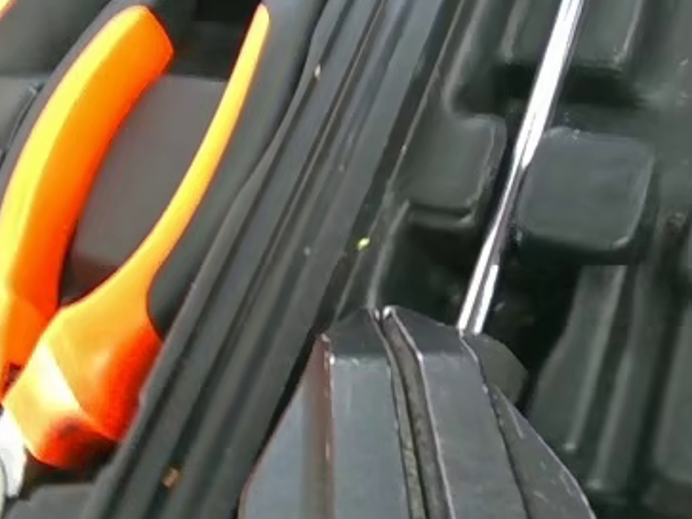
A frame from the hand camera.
**So how far away from us is the point at [82, 489] in this picture?**
Around 10.6 centimeters.

**Measured from the camera, is the point at [393, 178] farther than the point at [485, 401]? Answer yes or no.**
Yes.

**What is the depth value of the point at [355, 226]?**
11.1 centimeters from the camera.

**distance camera the point at [675, 302]**
Approximately 10.2 centimeters.

